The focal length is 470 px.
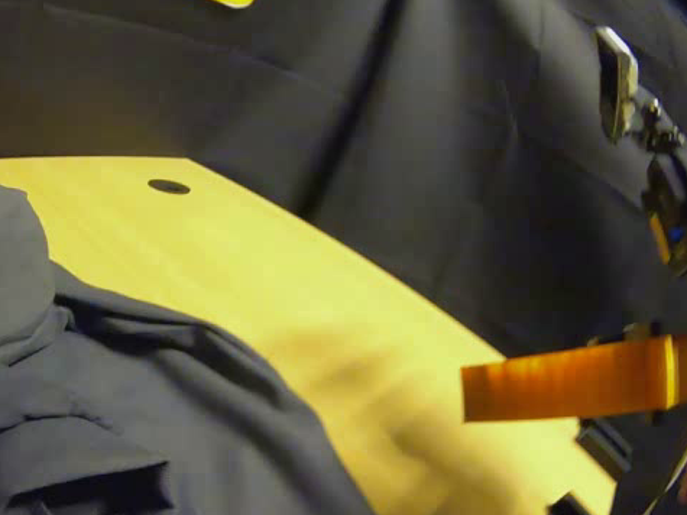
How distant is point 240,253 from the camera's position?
43.7cm

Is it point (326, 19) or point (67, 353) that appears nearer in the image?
point (67, 353)

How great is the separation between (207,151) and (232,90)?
0.403 feet

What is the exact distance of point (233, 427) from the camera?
21.2 centimetres

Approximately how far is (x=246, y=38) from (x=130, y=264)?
48.2 centimetres

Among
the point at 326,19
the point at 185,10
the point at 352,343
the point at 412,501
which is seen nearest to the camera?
the point at 412,501

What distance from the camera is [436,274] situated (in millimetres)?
803

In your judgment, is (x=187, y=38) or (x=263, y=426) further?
(x=187, y=38)

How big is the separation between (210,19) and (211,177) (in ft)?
0.875

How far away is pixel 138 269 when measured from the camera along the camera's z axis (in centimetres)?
33.2

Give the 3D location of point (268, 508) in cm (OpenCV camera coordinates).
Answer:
(-2.4, 13.0, 18.7)

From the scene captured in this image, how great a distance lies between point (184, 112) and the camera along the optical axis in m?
0.630

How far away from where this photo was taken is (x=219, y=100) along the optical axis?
66.6cm

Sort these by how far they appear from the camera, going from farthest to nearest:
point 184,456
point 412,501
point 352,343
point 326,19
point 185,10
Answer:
point 326,19, point 185,10, point 352,343, point 412,501, point 184,456

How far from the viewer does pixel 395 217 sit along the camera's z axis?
2.547 feet

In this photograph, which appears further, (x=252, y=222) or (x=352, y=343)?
(x=252, y=222)

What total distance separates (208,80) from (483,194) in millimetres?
474

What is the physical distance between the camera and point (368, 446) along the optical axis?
28.4 cm

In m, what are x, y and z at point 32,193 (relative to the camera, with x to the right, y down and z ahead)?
(-0.301, -0.086, 0.386)

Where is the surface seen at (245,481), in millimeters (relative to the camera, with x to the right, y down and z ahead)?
(-38, 117, 190)

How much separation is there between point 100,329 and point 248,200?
399mm

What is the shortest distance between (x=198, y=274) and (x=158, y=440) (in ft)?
0.656

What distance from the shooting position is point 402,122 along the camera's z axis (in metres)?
0.774
